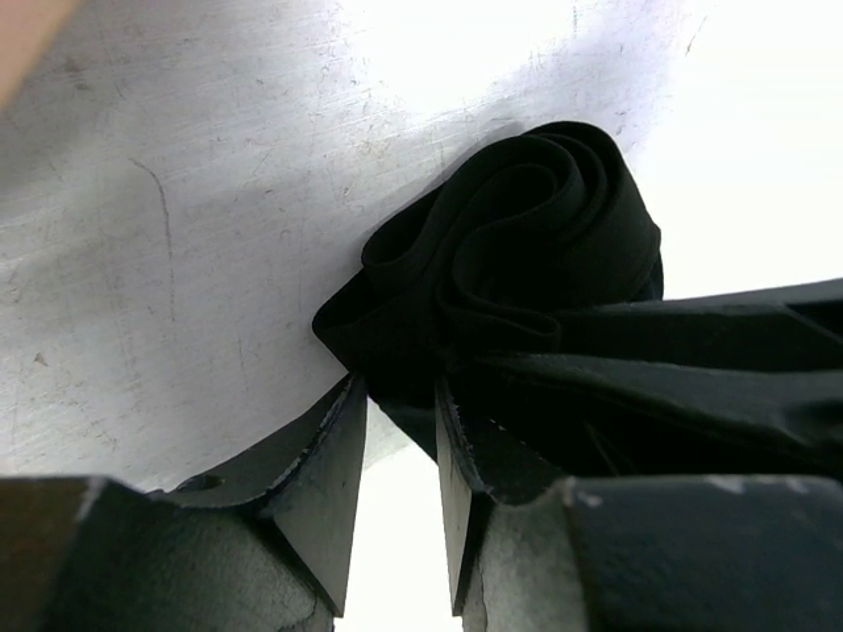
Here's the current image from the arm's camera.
[request] Should the hand be moved left or right to match up with the black fabric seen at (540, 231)?
[reply] right
[request] How far must you still advance to be level with the black fabric? [cm] Digits only.
[reply] 1.8
